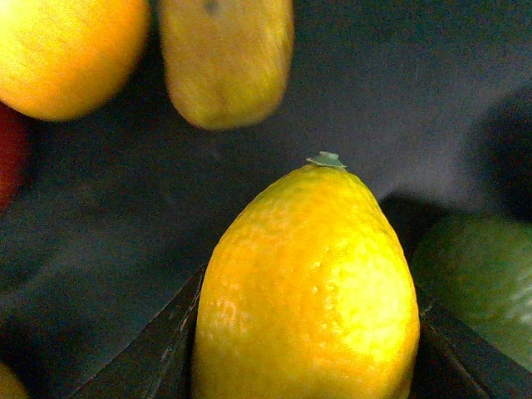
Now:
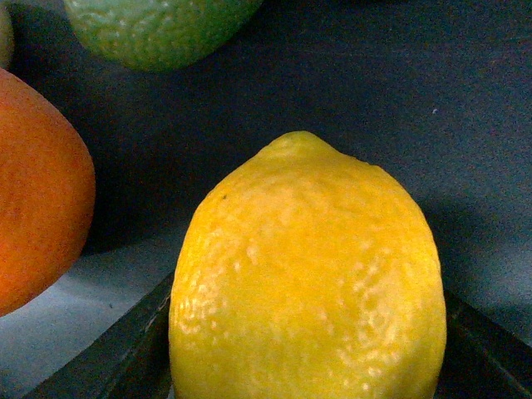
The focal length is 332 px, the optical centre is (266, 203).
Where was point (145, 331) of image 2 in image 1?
on the gripper
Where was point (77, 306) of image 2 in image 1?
out of view
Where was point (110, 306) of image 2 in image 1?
out of view
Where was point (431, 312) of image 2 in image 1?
on the gripper
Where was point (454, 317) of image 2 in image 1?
on the gripper
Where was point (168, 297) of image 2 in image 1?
on the gripper
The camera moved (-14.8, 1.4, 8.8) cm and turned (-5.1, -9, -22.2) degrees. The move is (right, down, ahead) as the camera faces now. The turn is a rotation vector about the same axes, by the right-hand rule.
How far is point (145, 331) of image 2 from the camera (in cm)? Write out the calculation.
Match in image 1: it moves with the camera, so can't triangulate
Depth by eye ≈ 6.9 cm
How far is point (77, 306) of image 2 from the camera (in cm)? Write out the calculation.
Match in image 1: out of view, so can't triangulate
Depth by eye ≈ 14.4 cm
